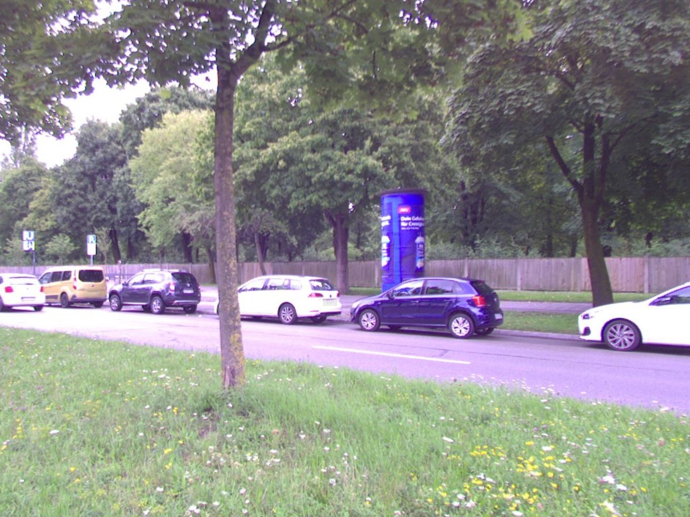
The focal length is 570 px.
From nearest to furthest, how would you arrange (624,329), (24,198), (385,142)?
(624,329), (385,142), (24,198)

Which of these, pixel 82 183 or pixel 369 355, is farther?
pixel 82 183

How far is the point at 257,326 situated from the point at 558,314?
9116 millimetres

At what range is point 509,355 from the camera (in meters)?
10.8

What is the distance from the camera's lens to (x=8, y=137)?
10.3 metres

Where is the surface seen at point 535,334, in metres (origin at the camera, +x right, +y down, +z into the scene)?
(4.68, 1.84, 14.98)

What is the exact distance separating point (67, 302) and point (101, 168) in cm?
4116

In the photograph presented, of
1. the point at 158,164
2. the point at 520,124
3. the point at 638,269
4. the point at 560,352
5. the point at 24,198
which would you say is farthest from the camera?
the point at 24,198

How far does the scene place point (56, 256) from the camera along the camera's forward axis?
183 ft

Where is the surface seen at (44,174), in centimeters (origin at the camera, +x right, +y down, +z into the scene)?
(-4148, -1132, 7453)

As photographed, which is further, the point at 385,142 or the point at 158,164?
the point at 158,164

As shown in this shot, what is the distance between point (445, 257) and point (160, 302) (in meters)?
21.4

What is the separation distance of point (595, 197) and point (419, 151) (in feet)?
31.0

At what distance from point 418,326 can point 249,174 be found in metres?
11.2

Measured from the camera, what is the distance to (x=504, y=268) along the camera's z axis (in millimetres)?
34915

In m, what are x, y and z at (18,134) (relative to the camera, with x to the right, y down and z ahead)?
(-6.88, -2.57, 11.31)

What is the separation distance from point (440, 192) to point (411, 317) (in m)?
13.4

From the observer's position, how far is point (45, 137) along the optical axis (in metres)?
11.6

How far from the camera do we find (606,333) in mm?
12530

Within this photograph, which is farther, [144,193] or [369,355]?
[144,193]

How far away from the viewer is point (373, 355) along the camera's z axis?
33.7ft

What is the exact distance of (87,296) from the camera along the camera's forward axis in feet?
77.6

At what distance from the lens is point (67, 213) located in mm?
59325
